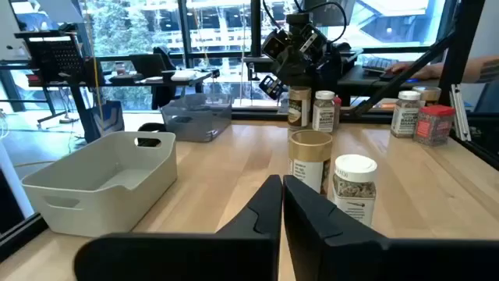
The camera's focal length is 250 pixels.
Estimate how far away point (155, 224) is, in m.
0.357
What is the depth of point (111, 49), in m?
3.603
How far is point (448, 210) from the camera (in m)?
0.363
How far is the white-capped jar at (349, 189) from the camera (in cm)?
25.6
